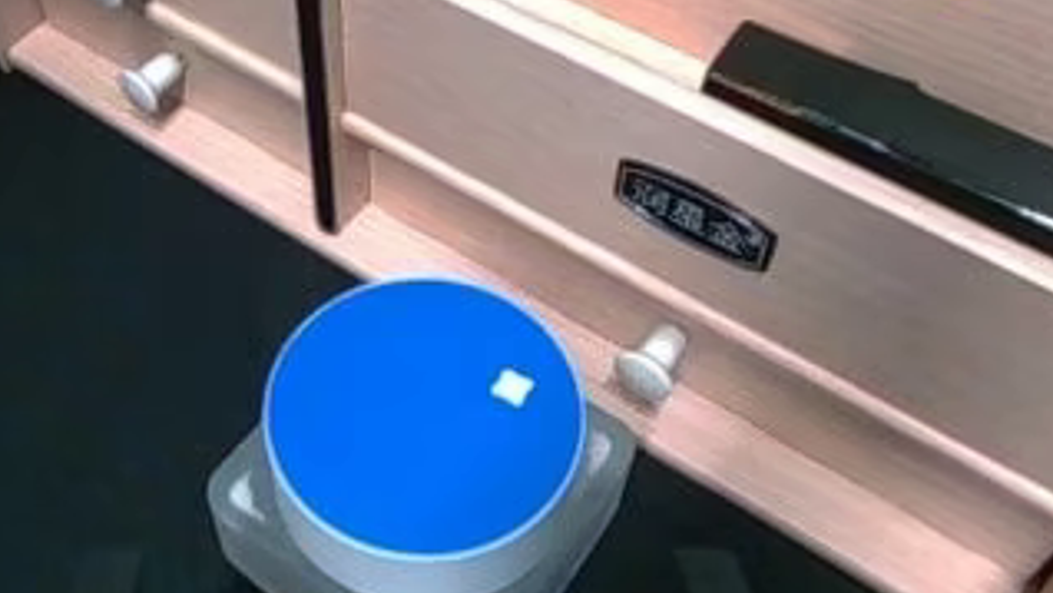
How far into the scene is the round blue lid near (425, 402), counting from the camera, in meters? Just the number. 0.219
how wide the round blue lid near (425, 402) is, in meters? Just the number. 0.052
